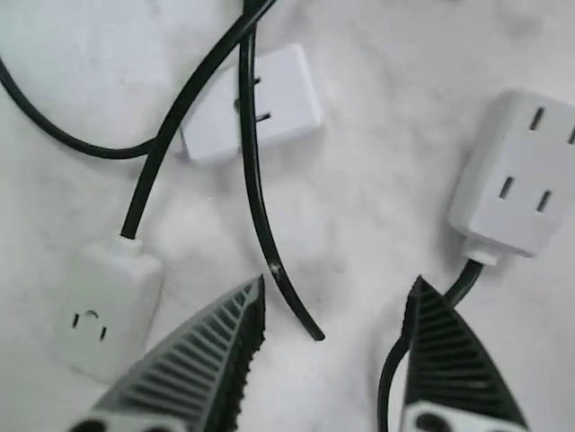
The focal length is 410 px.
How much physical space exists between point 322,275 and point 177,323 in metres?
0.057

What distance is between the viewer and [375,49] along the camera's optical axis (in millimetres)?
128

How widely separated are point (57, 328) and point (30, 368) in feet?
0.135

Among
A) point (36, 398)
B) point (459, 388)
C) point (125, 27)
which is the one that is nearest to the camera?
point (459, 388)

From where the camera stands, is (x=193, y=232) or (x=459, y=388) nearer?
(x=459, y=388)

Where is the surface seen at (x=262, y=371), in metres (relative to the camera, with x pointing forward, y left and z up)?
(0.149, 0.006, -0.058)

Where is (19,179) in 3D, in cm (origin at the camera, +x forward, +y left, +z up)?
(15.2, 9.6, 1.2)

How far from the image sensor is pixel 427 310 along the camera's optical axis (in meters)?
0.107

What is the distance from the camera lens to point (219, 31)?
13.4cm

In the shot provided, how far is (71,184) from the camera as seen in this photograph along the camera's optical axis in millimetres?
149

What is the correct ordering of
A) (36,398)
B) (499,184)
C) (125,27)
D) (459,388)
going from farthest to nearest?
(36,398), (125,27), (499,184), (459,388)

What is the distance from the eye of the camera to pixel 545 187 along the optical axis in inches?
4.50

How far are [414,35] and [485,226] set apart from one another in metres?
0.061

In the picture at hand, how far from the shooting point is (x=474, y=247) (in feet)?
0.409

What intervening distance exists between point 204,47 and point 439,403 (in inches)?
4.76

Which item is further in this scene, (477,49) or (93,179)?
(93,179)

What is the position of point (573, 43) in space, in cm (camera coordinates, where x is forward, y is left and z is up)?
(11.9, -8.6, 4.9)

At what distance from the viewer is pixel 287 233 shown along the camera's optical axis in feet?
0.461

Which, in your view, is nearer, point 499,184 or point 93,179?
point 499,184

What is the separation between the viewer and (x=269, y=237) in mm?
123

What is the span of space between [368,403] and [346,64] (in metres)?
0.116

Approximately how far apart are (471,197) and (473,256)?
0.74 inches

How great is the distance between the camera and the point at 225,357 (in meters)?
0.095
